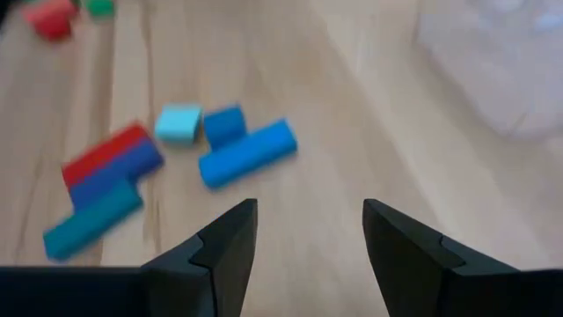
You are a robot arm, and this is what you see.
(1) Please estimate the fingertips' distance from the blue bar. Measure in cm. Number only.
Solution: 11.6
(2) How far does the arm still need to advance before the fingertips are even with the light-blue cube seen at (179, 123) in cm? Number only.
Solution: 13.8
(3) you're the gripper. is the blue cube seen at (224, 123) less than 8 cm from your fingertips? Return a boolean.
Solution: False
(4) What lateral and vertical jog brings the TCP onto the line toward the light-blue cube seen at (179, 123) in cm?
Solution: left: 9.9, up: 0.1
